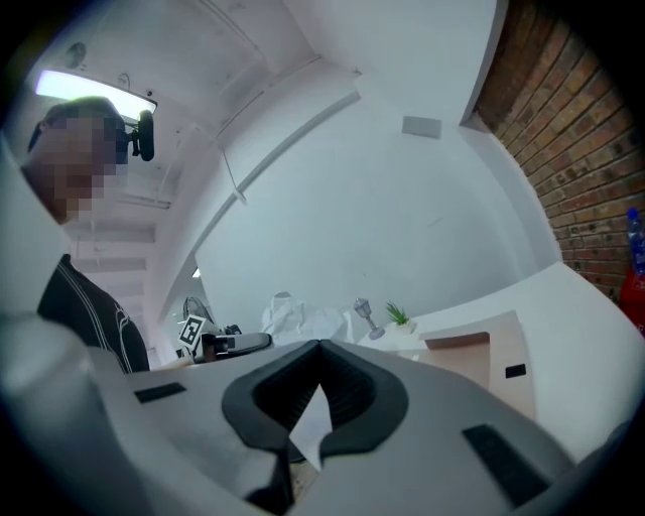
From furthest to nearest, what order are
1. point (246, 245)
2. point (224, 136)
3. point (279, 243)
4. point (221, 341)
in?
point (224, 136) → point (246, 245) → point (279, 243) → point (221, 341)

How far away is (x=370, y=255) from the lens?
797mm

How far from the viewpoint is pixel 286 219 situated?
0.987 m

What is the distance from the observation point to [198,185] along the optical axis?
4.653 ft

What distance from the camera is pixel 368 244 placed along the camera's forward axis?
0.800 meters

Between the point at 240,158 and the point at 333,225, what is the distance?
1.094 metres

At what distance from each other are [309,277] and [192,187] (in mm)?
1934

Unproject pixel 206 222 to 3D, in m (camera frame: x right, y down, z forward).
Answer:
(-1.184, -0.374, 1.300)

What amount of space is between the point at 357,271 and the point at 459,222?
0.609 metres

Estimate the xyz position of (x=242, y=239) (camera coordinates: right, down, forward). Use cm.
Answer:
(-65.4, -16.1, 114.5)

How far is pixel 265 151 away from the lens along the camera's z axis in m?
1.013

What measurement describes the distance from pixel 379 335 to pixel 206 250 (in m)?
1.702

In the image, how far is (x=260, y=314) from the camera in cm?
108.2

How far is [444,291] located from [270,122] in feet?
5.766

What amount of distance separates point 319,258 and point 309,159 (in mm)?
674

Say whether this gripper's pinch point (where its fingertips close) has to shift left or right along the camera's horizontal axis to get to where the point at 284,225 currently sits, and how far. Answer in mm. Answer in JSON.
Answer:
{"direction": "left", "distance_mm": 252}

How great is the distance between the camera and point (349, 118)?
2.688 ft

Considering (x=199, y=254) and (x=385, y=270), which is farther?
(x=199, y=254)

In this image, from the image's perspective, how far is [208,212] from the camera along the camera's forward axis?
50.77 inches

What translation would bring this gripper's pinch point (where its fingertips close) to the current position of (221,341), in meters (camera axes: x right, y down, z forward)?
(-0.187, 0.103, 0.131)

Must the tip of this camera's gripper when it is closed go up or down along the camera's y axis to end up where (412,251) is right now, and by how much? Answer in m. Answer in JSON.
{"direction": "up", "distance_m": 0.093}

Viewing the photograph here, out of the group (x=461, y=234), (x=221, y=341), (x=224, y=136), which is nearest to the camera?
(x=221, y=341)

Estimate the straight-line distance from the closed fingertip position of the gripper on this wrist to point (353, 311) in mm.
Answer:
784

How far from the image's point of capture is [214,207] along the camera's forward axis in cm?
124.8

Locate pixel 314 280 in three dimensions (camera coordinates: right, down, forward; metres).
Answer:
(-0.050, 0.130, 0.914)

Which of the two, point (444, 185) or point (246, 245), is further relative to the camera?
point (246, 245)

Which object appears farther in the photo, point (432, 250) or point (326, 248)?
point (326, 248)
